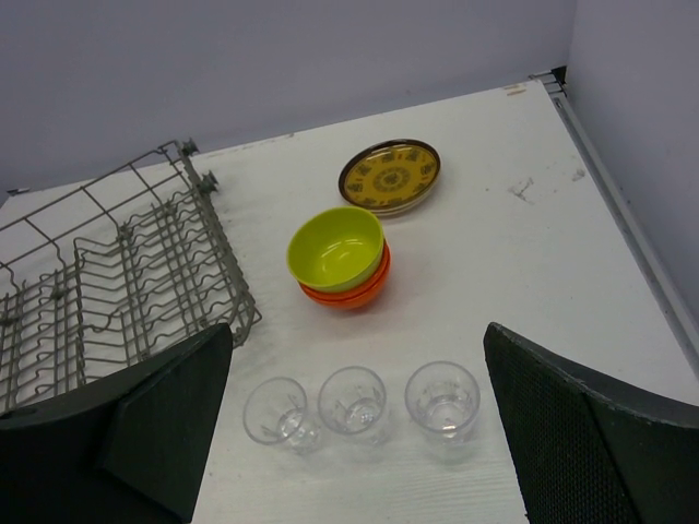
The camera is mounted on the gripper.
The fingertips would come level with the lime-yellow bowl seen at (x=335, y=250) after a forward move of 27 cm.
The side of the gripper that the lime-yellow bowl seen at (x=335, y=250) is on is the left.
